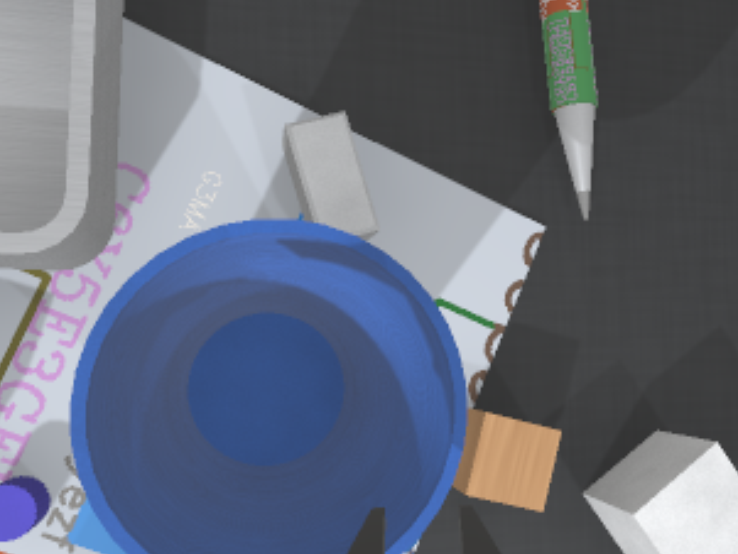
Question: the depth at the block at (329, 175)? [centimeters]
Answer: 26 cm.

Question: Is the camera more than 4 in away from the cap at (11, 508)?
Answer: Yes.

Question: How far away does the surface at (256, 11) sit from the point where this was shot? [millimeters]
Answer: 287 mm.

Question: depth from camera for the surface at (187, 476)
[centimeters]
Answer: 22 cm.

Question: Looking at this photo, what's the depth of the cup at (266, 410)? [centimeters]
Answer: 27 cm.

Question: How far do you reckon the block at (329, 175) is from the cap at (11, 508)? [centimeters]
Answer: 14 cm.

